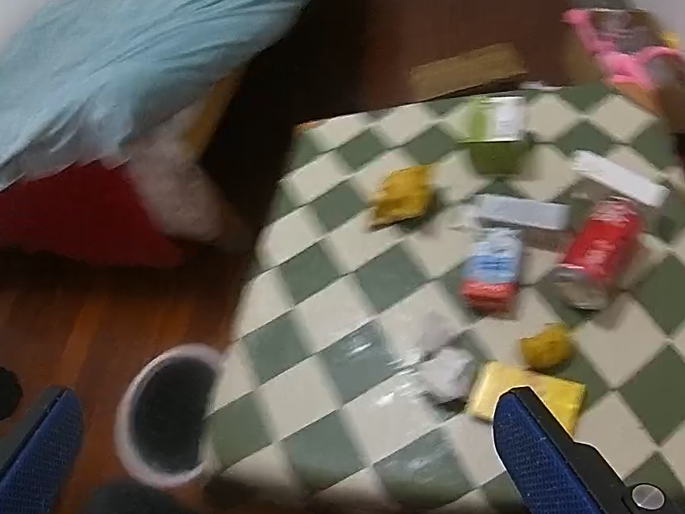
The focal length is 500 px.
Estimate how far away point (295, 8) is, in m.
1.252
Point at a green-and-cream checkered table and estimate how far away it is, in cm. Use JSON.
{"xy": [332, 266], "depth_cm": 59.8}
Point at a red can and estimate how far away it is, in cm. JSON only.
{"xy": [599, 250], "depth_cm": 38.6}
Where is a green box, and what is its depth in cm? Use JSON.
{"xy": [500, 134], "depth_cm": 52.6}
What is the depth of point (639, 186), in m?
0.415
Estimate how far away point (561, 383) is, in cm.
38.3
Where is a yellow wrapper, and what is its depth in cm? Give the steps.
Location: (404, 194)
Edge pixels: (371, 202), (431, 187)
Size in pixels = √((431 - 371)² + (202 - 187)²) = 62 px
Real size ≈ 7.5 cm
Distance = focal length · real size / size in pixels = 500 · 7.5 / 62 = 60.5 cm
